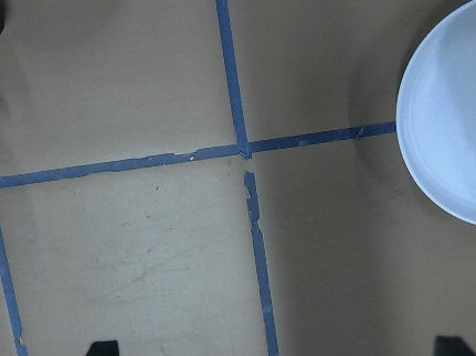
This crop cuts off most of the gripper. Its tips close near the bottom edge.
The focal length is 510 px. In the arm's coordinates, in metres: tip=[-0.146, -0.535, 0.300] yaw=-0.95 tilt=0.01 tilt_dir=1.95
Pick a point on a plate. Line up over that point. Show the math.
Plate: at (446, 118)
Going straight down, the gripper lands at: (253, 192)
Gap right in the picture ≈ 0.171 m
Gap up in the picture ≈ 0.065 m
Picture right, in the arm's axes = (cos(yaw), sin(yaw)) = (cos(-0.95), sin(-0.95)) = (0.582, -0.813)
Picture up, in the arm's axes = (-sin(yaw), cos(yaw)) = (0.813, 0.582)
Move = gap right × picture right + gap up × picture up = 0.171 × (0.582, -0.813) + 0.065 × (0.813, 0.582) = (0.152, -0.101) m
New position = tip + move = (-0.146, -0.535) + (0.152, -0.101) = (0.006, -0.636) m
Length of the move = √(0.152² + (-0.101)²) = 0.182 m
Already lined up (within 0.02 m)? 0.182 ≥ 0.02, so no
